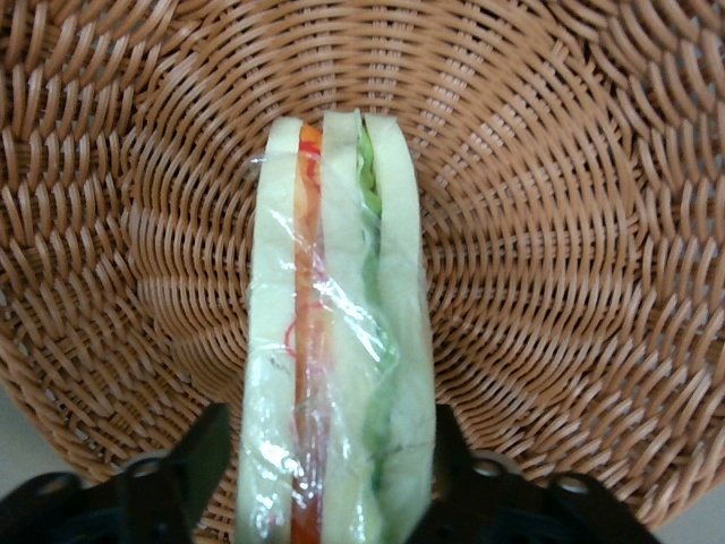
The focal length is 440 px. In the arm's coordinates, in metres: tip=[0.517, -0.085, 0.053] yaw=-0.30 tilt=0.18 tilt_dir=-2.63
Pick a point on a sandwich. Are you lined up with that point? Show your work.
Sandwich: at (334, 341)
Going straight down, the gripper lands at: (350, 364)
Error right in the picture ≈ 0.010 m, after correcting for the viewing angle (in raw pixels, the point is left of the landing spot)
Error up in the picture ≈ 0.049 m
Picture right, in the arm's axes = (cos(yaw), sin(yaw)) = (cos(-0.30), sin(-0.30)) = (0.955, -0.296)
Picture up, in the arm's axes = (-sin(yaw), cos(yaw)) = (0.296, 0.955)
Move = error right × picture right + error up × picture up = 0.010 × (0.955, -0.296) + 0.049 × (0.296, 0.955) = (0.024, 0.044) m
Goal = tip + move = (0.517, -0.085) + (0.024, 0.044) = (0.541, -0.041) m
Length of the move = √(0.024² + 0.044²) = 0.050 m
Lined up (within 0.02 m)? 0.050 ≥ 0.02, so no
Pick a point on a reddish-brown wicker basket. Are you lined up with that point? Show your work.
Reddish-brown wicker basket: at (544, 227)
Going straight down, the gripper lands at: (350, 364)
Error right in the picture ≈ 0.080 m
Error up in the picture ≈ 0.064 m
Picture right, in the arm's axes = (cos(yaw), sin(yaw)) = (cos(-0.30), sin(-0.30)) = (0.955, -0.296)
Picture up, in the arm's axes = (-sin(yaw), cos(yaw)) = (0.296, 0.955)
Move = error right × picture right + error up × picture up = 0.080 × (0.955, -0.296) + 0.064 × (0.296, 0.955) = (0.095, 0.037) m
Goal = tip + move = (0.517, -0.085) + (0.095, 0.037) = (0.612, -0.048) m
Length of the move = √(0.095² + 0.037²) = 0.102 m
Lined up (within 0.02 m)? 0.102 ≥ 0.02, so no
